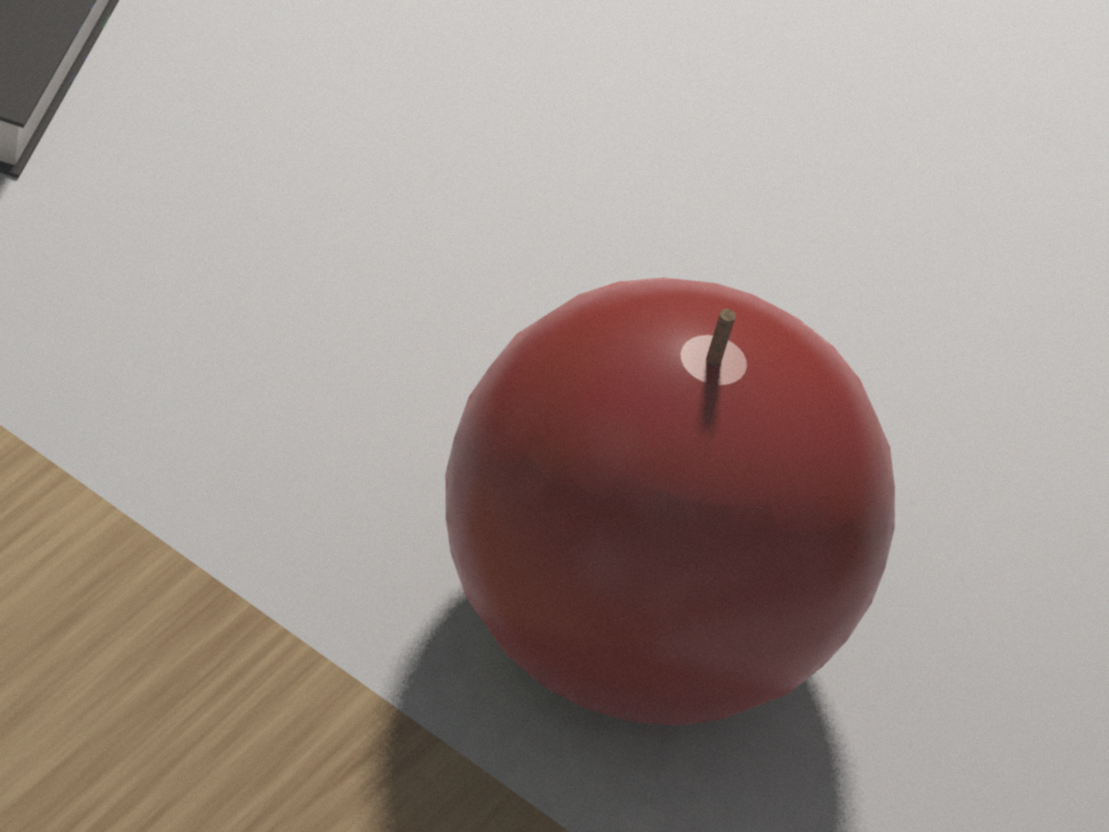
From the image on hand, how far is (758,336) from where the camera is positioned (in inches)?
22.26

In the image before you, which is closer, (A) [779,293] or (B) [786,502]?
(B) [786,502]

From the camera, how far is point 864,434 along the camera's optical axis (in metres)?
0.57

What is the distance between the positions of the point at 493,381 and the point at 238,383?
73mm

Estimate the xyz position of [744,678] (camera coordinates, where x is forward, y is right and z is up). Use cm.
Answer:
(56.2, 3.0, -4.1)

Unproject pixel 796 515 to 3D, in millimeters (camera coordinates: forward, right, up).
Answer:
(552, 37, -15)

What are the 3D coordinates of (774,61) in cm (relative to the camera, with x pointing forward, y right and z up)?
(71.2, 4.4, 7.0)

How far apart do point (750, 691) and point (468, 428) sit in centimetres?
6.1

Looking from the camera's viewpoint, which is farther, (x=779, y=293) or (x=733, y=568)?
(x=779, y=293)

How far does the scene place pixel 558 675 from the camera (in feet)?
1.86

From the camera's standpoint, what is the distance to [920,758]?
1.967 feet

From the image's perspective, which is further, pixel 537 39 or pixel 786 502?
pixel 537 39

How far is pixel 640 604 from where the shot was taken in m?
0.55

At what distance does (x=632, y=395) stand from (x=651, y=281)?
30 millimetres

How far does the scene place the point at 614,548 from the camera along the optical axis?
54.9 cm

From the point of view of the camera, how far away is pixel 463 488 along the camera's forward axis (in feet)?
1.86

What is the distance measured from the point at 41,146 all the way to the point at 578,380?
14.7 centimetres

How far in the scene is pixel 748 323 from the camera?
1.861 ft

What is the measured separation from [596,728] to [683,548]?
56mm

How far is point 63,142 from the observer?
2.166ft

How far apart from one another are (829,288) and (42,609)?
0.17 metres
